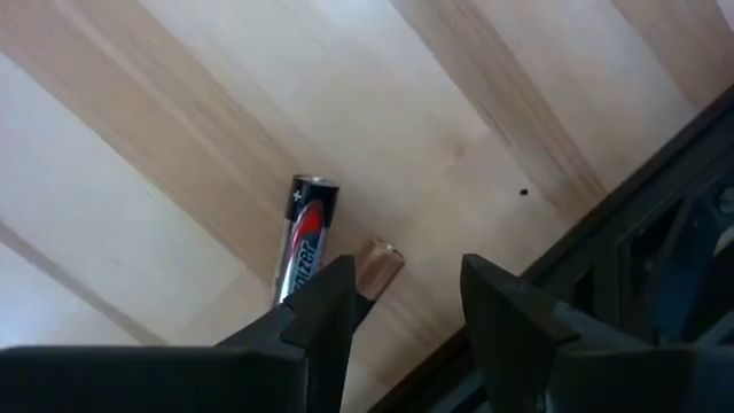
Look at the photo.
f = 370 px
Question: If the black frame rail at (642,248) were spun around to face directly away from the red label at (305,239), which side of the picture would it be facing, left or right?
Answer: right

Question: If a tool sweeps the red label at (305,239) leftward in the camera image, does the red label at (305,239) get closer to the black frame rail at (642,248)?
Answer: no

